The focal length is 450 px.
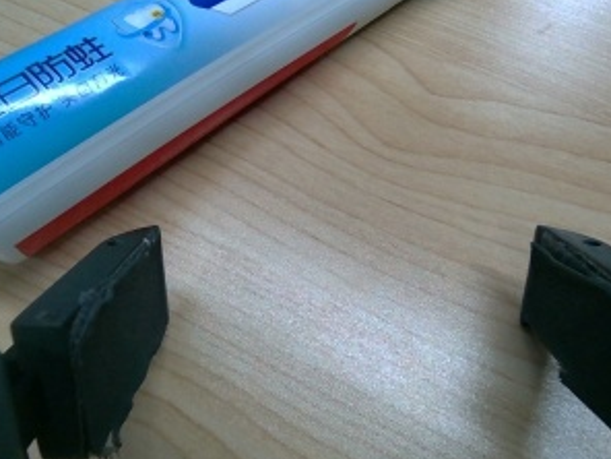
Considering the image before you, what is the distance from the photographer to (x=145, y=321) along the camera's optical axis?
0.081 meters

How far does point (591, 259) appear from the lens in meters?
0.071

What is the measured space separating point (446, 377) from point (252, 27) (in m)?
0.095

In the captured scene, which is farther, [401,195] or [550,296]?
[401,195]

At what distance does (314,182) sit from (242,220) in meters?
0.022

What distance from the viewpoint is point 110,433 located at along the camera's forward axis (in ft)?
0.225

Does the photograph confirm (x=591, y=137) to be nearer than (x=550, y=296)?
No

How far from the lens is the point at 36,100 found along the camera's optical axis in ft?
0.294

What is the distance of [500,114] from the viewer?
0.132m

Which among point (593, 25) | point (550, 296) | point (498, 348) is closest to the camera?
point (550, 296)

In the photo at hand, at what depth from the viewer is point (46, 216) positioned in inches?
3.68

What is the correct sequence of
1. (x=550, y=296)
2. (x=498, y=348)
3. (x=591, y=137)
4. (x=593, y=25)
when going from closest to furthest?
1. (x=550, y=296)
2. (x=498, y=348)
3. (x=591, y=137)
4. (x=593, y=25)

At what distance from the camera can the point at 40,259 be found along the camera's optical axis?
0.367ft

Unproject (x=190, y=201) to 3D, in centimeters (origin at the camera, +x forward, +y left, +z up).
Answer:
(11.9, 3.0, 0.7)

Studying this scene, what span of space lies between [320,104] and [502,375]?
0.087 meters

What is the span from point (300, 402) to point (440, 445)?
0.030 meters

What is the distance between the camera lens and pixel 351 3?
0.425 ft

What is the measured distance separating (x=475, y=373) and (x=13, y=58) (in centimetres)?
12.0

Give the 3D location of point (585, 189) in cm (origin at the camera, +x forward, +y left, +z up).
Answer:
(11.9, -7.5, 1.1)

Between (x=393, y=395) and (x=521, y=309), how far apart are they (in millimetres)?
36

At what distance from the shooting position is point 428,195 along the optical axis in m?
0.119

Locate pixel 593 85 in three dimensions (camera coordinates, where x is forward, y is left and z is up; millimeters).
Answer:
(136, -88, 44)

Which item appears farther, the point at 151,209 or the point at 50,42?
the point at 151,209
